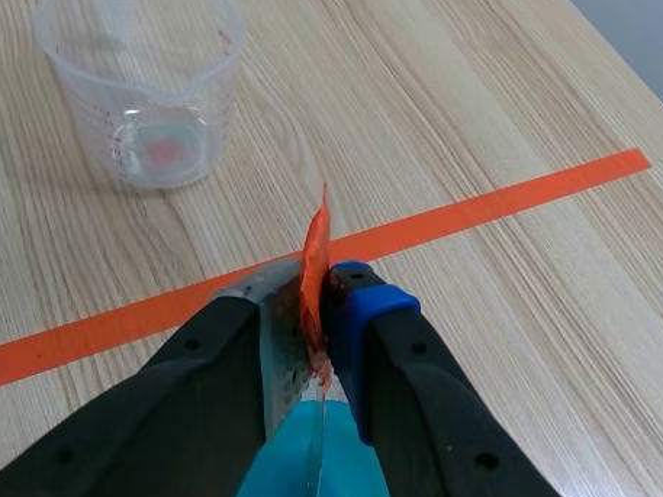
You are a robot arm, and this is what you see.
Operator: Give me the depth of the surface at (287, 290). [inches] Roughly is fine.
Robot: Depth: 4in.
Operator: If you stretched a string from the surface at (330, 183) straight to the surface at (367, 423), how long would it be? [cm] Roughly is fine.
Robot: Estimated: 26cm.
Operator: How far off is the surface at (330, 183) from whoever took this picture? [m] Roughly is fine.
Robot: It's roughly 0.36m from the lens.
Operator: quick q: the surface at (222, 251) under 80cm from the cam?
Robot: yes
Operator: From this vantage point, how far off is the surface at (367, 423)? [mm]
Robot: The surface at (367, 423) sits about 105mm away.
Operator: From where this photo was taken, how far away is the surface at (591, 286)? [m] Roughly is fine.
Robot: Around 0.35m.
